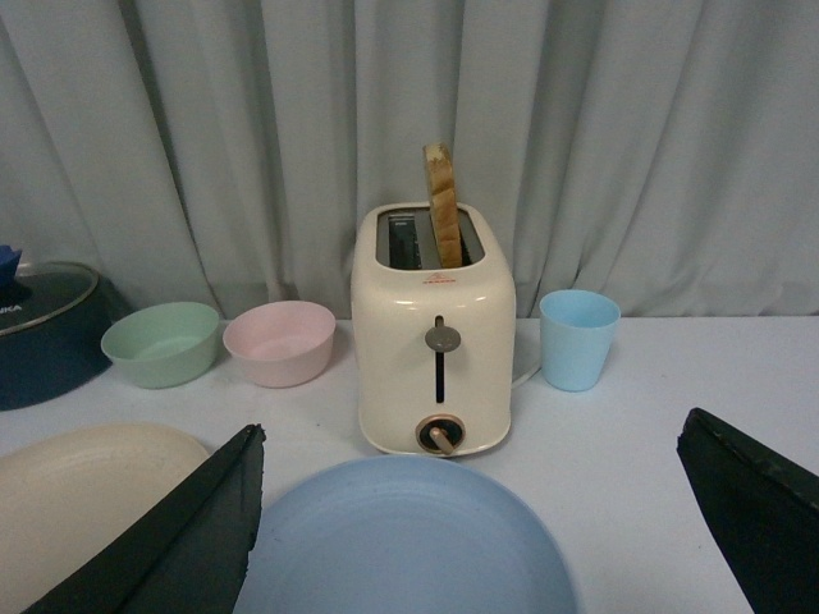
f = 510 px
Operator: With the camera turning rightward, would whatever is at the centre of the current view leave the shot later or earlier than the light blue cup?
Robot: earlier
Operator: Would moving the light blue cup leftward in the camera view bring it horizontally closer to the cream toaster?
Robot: yes
